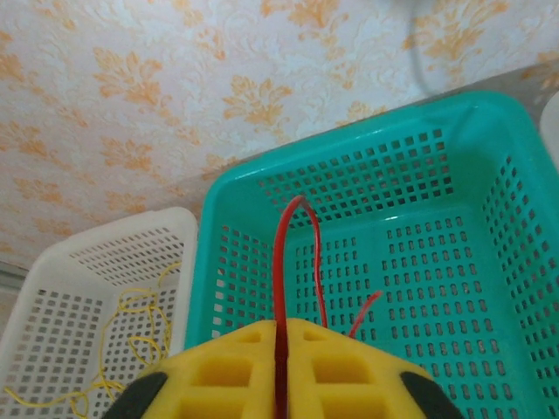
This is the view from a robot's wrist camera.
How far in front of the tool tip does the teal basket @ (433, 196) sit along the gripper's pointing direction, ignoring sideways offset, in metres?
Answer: Close to 0.218 metres.
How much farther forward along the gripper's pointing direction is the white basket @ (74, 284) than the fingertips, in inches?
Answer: Around 11.1 inches to go.
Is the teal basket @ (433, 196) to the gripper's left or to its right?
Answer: Hmm, right.
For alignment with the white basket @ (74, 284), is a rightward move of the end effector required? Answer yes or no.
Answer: No
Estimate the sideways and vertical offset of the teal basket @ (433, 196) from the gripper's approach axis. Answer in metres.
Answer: It's 0.139 metres right and 0.057 metres down in the gripper's frame.
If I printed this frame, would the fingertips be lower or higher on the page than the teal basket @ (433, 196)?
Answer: In the frame, the fingertips appear lower than the teal basket @ (433, 196).
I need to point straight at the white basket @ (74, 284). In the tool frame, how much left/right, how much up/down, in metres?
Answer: Shift 0.270 metres left and 0.209 metres down.
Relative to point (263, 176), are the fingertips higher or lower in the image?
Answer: In the image, the fingertips appear lower than point (263, 176).
